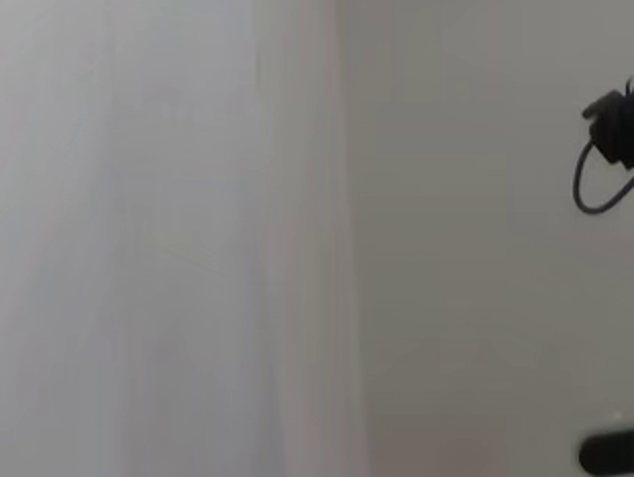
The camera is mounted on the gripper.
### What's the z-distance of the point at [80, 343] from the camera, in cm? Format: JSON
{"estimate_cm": 94.9}

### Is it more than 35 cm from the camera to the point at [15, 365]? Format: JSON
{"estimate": true}

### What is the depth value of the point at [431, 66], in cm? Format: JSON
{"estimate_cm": 185.0}

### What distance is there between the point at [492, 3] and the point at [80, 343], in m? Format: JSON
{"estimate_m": 1.084}

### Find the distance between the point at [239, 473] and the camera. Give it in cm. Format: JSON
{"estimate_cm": 124.3}

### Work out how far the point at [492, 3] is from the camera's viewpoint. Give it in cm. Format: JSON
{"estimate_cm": 184.6}

